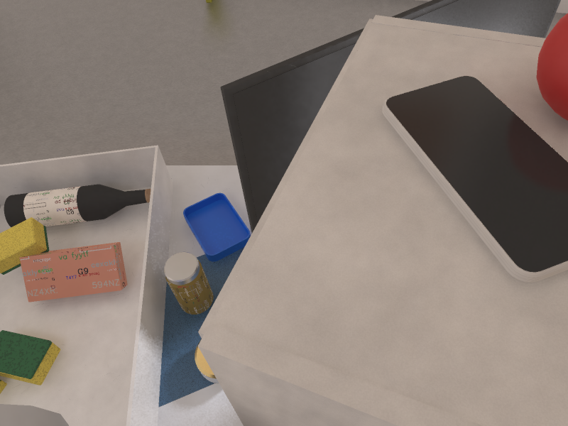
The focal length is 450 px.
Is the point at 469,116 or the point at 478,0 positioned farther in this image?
the point at 478,0

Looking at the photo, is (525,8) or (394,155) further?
(525,8)

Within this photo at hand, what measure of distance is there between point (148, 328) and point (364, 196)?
0.573 meters

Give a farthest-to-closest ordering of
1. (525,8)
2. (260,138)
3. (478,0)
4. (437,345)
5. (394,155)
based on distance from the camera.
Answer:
(525,8) → (478,0) → (260,138) → (394,155) → (437,345)

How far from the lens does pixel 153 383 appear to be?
0.716m

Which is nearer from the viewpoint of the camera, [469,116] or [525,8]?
[469,116]

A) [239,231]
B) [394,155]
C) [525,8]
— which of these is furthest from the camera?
[239,231]

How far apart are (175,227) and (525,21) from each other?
28.57 inches

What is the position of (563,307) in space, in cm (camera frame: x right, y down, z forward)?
(13.3, 4.5, 21.3)

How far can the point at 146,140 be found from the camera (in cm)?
255.0

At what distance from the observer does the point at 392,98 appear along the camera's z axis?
304 millimetres

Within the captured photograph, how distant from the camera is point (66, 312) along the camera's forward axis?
2.771 feet

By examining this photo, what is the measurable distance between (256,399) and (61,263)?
69.9 centimetres

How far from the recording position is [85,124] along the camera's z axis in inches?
105.29

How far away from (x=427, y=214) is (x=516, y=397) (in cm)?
10.1

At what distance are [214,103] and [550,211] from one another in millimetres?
2627

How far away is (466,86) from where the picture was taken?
0.306 meters

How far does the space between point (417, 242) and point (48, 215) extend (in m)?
0.884

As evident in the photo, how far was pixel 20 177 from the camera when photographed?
0.964 meters

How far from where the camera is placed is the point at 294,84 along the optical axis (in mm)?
495

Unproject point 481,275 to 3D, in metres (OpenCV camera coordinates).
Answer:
(0.100, 0.032, 0.226)

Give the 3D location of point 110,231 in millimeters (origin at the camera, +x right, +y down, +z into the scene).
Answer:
(-372, 39, 958)

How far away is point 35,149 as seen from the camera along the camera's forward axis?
8.421ft
